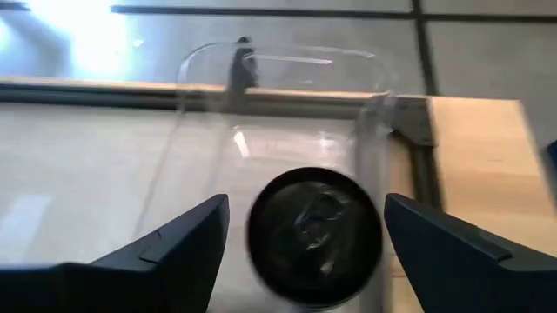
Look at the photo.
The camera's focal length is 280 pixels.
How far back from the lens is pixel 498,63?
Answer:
Approximately 155.7 cm.
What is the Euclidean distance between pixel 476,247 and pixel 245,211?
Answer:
Approximately 23.5 cm.
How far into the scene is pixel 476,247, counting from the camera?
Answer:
Approximately 6.3 cm.
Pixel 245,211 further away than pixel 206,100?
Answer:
No.
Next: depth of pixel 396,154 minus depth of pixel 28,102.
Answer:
Approximately -5.0 cm.
